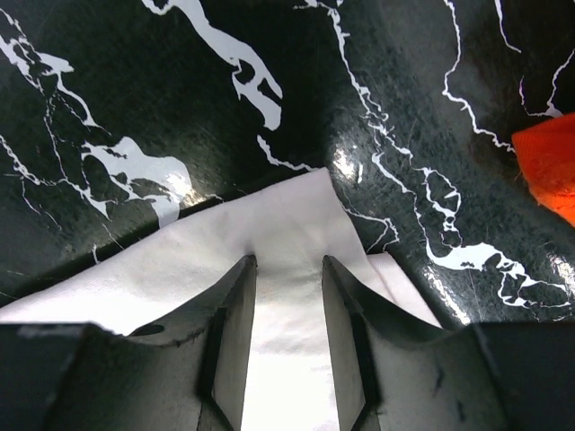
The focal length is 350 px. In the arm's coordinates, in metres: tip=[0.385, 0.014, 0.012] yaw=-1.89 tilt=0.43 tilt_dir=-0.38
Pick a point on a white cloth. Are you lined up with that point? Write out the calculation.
White cloth: pixel (292, 224)
Spot straight below the gripper: (286, 262)
Gap right in the image ~ 0.003 m
Gap up in the image ~ 0.018 m
Image right, in the arm's axes = (cos(yaw), sin(yaw)) = (cos(-1.89), sin(-1.89)) = (-0.314, -0.949)
Image up, in the arm's axes = (-sin(yaw), cos(yaw)) = (0.949, -0.314)
Move = gap right * image right + gap up * image up = 0.003 * (-0.314, -0.949) + 0.018 * (0.949, -0.314) = (0.016, -0.008) m
Target = tip + move = (0.385, 0.014) + (0.016, -0.008) = (0.401, 0.006) m
Distance to move = sqrt(0.016**2 + (-0.008)**2) = 0.018 m
Lined up (within 0.02 m)? 0.018 < 0.02, so yes
